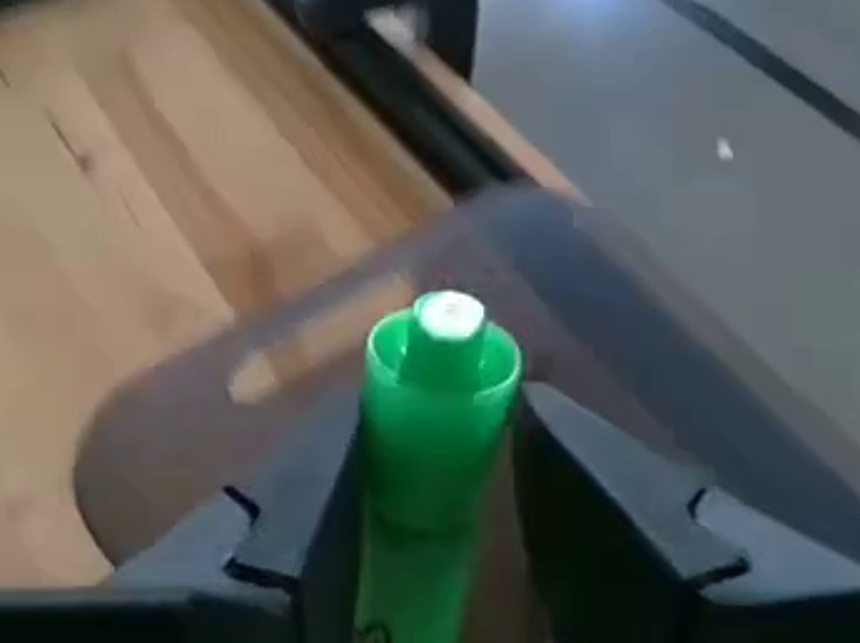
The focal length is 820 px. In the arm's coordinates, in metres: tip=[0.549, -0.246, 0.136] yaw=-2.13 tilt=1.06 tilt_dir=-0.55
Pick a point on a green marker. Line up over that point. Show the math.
Green marker: pixel (434, 407)
Going straight down, the gripper lands at: (446, 418)
Gap right in the image ≈ -0.003 m
Gap up in the image ≈ -0.009 m
Image right, in the arm's axes = (cos(yaw), sin(yaw)) = (cos(-2.13), sin(-2.13)) = (-0.531, -0.848)
Image up, in the arm's axes = (-sin(yaw), cos(yaw)) = (0.848, -0.531)
Move = gap right × image right + gap up × image up = -0.003 × (-0.531, -0.848) + (-0.009) × (0.848, -0.531) = (-0.006, 0.007) m
Target = tip + move = (0.549, -0.246) + (-0.006, 0.007) = (0.543, -0.239) m
Length of the move = √((-0.006)² + 0.007²) = 0.009 m
Lined up already (within 0.02 m)? 0.009 < 0.02, so yes
